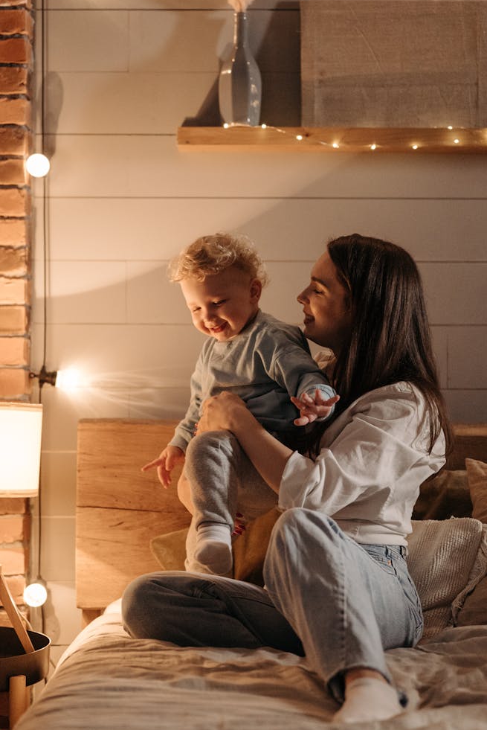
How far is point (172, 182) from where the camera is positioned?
8.40ft

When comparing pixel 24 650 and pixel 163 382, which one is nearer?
pixel 24 650

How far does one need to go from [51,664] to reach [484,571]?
55.0 inches

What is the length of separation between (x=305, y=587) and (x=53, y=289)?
5.16 feet

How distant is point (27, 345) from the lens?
2470 millimetres

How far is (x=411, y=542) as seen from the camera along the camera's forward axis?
1.82 metres

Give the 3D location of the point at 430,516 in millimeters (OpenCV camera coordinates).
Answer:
(476, 387, 2059)

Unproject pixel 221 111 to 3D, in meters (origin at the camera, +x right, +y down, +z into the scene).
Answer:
(-0.07, -0.78, 2.51)

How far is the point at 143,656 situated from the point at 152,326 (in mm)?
1316

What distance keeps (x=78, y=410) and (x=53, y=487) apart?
25cm

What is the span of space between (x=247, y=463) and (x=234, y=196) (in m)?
1.11

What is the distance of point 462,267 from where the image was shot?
257 cm

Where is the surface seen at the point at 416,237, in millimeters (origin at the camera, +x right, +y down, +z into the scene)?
(549, -405, 2576)

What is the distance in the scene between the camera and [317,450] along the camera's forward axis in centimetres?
175

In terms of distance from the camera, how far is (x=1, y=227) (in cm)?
245

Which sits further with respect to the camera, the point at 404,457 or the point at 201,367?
the point at 201,367

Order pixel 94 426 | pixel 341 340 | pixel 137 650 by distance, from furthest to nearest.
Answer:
pixel 94 426 → pixel 341 340 → pixel 137 650

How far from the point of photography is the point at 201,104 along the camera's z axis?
8.43 ft

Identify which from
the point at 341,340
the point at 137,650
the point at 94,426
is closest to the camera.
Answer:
the point at 137,650

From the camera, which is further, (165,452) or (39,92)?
(39,92)

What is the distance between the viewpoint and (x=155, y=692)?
115 cm

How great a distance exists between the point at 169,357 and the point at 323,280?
0.81 meters

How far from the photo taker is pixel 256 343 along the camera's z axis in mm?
1856
